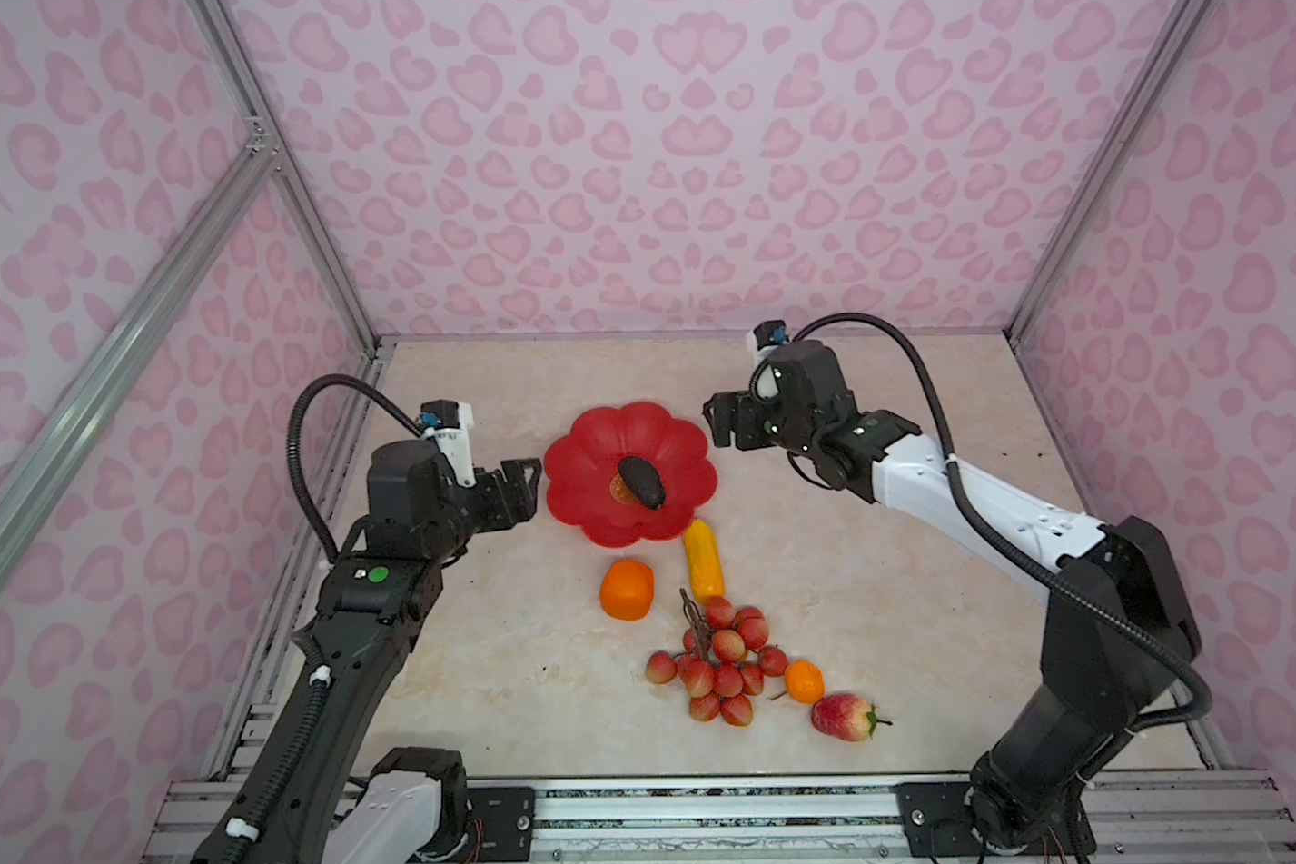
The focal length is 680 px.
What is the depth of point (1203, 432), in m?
0.865
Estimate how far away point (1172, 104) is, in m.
0.888
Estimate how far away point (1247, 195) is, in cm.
80.0
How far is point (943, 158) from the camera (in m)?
1.013
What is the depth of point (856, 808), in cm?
76.4
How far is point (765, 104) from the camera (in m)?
0.953
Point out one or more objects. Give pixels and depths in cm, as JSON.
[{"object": "left aluminium frame post", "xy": [262, 125], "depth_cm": 92.2}]
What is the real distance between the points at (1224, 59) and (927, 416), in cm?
64.1
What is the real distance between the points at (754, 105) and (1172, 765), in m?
0.973
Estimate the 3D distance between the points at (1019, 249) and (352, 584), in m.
1.109
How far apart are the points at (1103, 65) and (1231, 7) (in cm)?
13.5
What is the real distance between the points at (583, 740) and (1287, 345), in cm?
91.6
